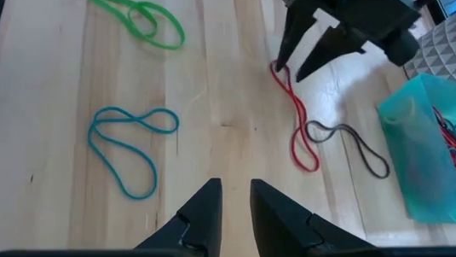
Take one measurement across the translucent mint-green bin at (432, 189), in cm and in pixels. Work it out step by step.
True span ≈ 18.7 cm
Opposite edges: (434, 77), (434, 222)
Span in the image = 222 - 77 = 145 px
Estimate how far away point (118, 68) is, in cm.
25.7
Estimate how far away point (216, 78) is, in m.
0.30
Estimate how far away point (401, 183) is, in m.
0.35
